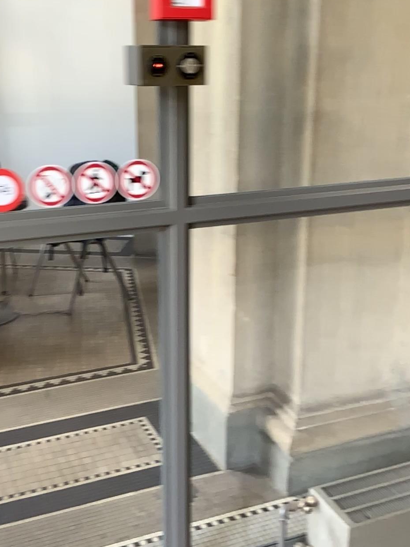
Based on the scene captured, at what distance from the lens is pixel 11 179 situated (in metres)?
1.67

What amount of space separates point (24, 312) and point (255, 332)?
6.81 feet

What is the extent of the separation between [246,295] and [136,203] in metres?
1.00

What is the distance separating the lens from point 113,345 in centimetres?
384

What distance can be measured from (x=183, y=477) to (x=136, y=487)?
0.64 m

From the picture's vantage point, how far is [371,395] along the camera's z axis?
275 centimetres

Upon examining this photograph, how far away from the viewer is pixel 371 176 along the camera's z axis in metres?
2.47

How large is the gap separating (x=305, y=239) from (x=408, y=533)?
0.98m

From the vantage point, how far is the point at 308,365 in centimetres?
260

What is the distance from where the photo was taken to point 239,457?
277 centimetres

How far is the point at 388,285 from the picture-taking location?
8.72 ft

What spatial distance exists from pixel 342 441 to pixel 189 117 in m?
1.32

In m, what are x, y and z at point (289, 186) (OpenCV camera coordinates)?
(0.29, -0.30, 2.42)

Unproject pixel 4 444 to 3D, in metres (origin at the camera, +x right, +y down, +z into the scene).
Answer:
(-0.82, 0.70, 2.88)

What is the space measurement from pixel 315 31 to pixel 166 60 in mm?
898

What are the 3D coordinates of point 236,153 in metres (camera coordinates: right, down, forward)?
(0.11, -0.42, 2.45)

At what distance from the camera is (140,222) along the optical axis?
67.9 inches

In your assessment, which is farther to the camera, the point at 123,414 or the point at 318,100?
the point at 123,414

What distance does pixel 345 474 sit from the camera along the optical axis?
8.50 ft
